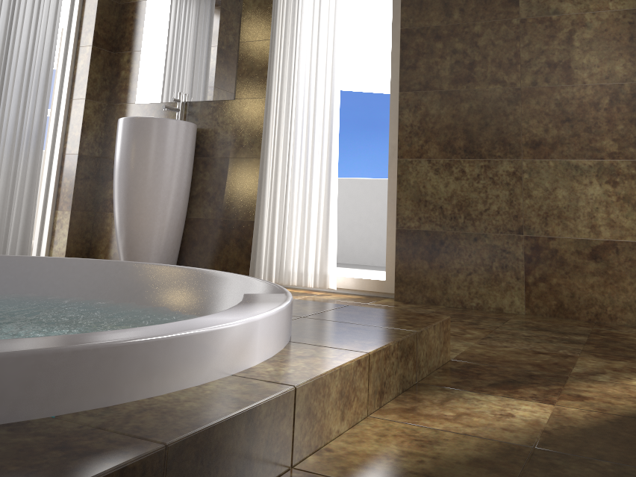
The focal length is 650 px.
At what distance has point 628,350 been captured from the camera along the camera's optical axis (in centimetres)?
237

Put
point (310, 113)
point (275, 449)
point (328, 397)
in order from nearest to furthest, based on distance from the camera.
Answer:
point (275, 449) < point (328, 397) < point (310, 113)

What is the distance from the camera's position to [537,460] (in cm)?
126

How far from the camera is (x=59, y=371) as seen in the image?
37.7 inches

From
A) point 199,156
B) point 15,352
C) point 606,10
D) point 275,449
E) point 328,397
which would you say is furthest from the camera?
point 199,156

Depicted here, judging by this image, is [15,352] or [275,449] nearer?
[15,352]

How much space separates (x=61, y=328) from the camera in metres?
1.83

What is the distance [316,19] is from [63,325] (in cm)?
236

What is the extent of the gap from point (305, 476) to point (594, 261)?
2.26m

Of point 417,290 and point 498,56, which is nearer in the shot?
point 498,56

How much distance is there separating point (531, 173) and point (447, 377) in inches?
61.6

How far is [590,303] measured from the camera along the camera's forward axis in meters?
3.02

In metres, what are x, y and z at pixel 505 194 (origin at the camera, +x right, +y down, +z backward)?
(0.91, -0.21, -3.16)

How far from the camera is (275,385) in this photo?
46.2 inches

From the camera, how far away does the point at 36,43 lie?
368 cm

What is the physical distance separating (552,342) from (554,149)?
39.9 inches

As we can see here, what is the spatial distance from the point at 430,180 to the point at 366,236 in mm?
2942

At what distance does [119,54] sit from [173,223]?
1.36 metres

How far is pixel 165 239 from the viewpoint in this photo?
12.3 ft

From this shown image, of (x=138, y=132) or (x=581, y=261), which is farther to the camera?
(x=138, y=132)

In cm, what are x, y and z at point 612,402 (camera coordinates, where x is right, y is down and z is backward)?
(70, 38, -167)

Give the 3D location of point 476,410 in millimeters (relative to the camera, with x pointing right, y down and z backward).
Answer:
(349, 366, -1554)

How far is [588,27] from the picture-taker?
295 cm
